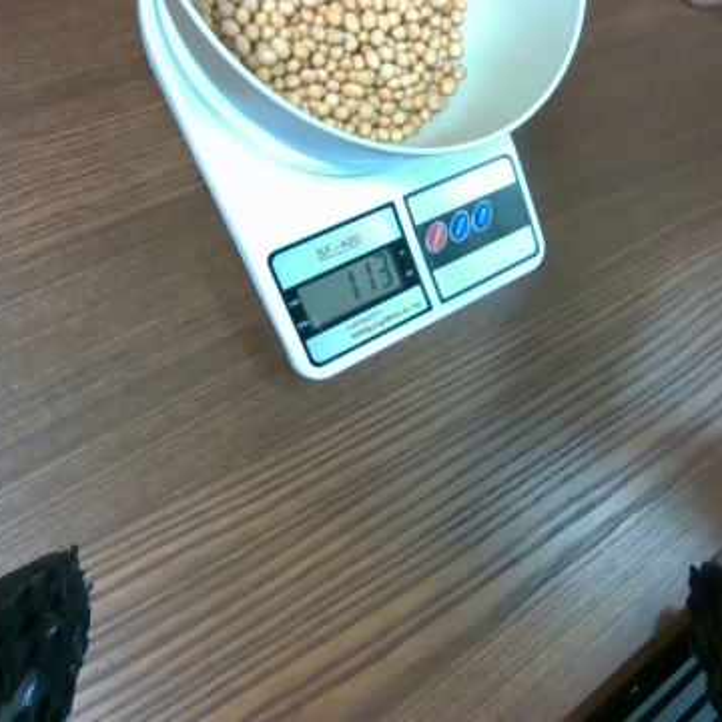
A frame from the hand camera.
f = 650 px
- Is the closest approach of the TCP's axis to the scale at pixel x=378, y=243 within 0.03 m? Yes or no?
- yes
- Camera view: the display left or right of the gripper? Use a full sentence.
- To bring the tool in line with the display, nudge it left.
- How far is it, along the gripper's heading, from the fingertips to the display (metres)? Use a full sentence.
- Measured along the approach axis, the fingertips are short of the display by 0.216 m.
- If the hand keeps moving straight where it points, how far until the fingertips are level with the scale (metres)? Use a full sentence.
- The gripper's remaining advance to be level with the scale is 0.224 m.
